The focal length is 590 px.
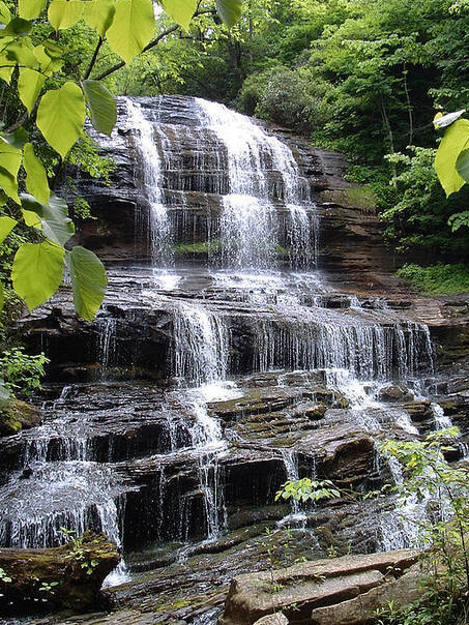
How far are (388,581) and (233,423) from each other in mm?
5563

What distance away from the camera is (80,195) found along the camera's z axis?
17860 mm

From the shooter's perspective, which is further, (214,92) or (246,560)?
(214,92)

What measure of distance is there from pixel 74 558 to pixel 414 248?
16566 millimetres

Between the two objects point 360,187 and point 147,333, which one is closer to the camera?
point 147,333

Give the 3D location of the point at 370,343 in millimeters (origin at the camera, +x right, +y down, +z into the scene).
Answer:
(3161, 714, 13491)

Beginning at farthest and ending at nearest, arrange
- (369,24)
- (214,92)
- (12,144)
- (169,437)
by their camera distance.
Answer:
(214,92) → (369,24) → (169,437) → (12,144)

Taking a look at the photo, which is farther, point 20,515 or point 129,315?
point 129,315

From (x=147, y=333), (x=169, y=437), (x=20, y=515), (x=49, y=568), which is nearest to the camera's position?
(x=49, y=568)

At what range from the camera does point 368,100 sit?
71.6 feet

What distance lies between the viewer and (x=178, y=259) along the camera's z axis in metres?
18.3

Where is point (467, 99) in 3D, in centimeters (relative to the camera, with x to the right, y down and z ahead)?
(740, -675, 1847)

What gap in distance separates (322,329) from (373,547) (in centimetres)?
682

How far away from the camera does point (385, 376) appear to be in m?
13.4

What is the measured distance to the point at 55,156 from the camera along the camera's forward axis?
29.9 feet

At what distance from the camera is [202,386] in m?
12.4

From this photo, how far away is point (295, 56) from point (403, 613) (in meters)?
28.3

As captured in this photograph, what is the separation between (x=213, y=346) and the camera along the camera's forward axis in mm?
12863

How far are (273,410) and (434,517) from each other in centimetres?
362

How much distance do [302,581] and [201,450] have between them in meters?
4.28

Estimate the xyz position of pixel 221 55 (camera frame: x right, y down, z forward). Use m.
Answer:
(-0.68, -13.42, 31.06)

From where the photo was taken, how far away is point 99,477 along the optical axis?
27.6ft

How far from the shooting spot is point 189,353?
12.7 m
